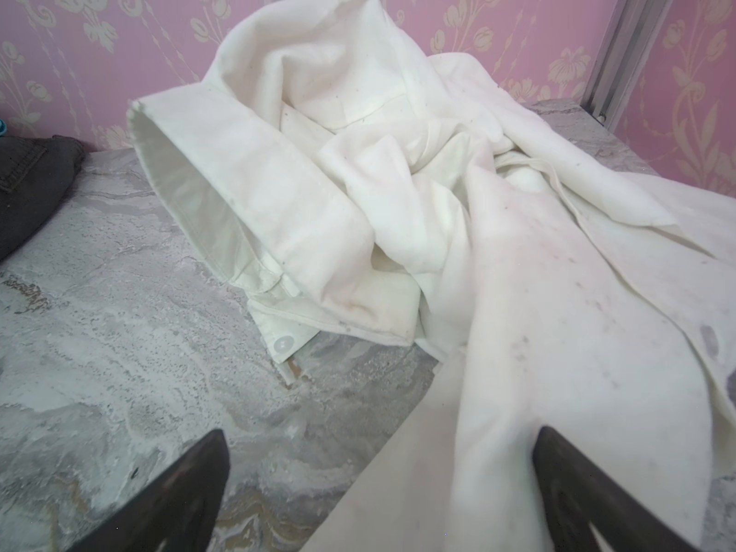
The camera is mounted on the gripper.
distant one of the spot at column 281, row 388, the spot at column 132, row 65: spot at column 132, row 65
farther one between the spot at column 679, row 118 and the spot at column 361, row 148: spot at column 679, row 118
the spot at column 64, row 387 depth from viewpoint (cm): 20
